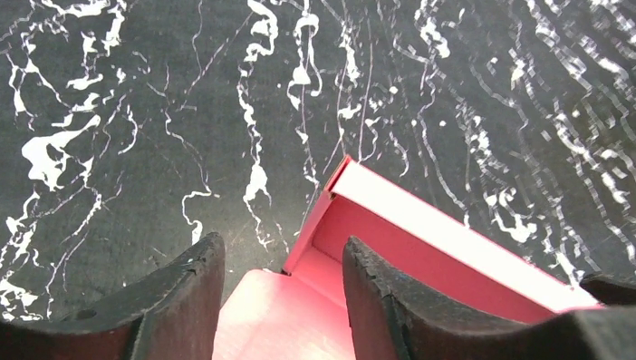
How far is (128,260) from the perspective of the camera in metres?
0.200

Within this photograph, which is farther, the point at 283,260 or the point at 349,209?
the point at 283,260

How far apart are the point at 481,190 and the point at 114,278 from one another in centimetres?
25.4

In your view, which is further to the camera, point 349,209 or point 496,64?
point 496,64

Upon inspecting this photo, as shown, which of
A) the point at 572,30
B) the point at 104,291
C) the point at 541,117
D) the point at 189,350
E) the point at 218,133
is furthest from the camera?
the point at 572,30

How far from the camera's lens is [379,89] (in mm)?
333

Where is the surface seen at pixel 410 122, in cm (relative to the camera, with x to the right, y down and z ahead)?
(7.3, -4.5, 32.0)

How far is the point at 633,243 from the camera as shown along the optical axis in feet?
1.031

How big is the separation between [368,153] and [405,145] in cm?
3.4

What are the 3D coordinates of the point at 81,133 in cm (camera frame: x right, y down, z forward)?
(-14.7, -2.9, 23.4)

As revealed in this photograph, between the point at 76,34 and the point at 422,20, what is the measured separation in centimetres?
31.7

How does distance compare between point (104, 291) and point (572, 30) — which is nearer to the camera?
point (104, 291)

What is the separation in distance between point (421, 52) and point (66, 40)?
0.978 feet

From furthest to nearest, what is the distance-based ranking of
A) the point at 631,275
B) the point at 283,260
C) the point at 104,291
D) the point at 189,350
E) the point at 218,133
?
the point at 631,275 → the point at 218,133 → the point at 283,260 → the point at 104,291 → the point at 189,350

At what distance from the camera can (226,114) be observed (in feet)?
0.898

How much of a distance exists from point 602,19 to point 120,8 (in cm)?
56.1

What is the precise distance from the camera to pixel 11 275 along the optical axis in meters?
0.180

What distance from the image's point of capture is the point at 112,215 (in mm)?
211

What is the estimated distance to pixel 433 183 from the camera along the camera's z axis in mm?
292

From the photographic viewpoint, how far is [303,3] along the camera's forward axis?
1.224 feet

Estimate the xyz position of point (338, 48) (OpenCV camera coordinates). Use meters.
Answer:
(0.017, -0.114, 0.349)

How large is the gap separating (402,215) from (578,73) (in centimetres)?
38.2

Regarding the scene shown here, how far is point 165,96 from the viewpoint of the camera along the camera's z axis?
26.8 centimetres
